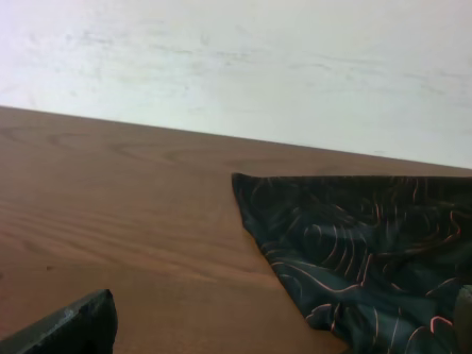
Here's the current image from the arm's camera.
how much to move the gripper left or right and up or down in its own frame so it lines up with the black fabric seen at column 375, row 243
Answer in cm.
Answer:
10.2cm to the right, 14.0cm down
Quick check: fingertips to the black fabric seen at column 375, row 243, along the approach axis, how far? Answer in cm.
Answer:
25.0cm
